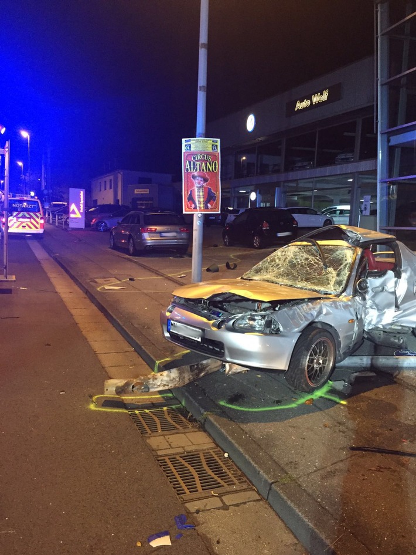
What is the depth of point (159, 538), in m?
2.777
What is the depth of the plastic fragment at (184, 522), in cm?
295.1
